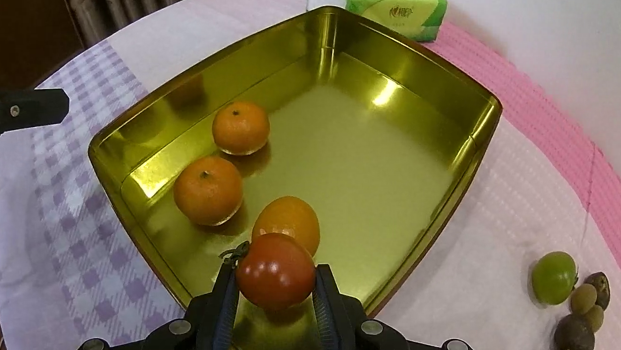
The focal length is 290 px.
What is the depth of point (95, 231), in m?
0.178
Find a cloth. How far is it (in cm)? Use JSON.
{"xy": [71, 278], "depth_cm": 16.1}
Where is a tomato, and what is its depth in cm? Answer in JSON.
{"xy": [276, 273], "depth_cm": 10.3}
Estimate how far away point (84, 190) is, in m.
0.193
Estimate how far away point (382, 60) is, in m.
0.226
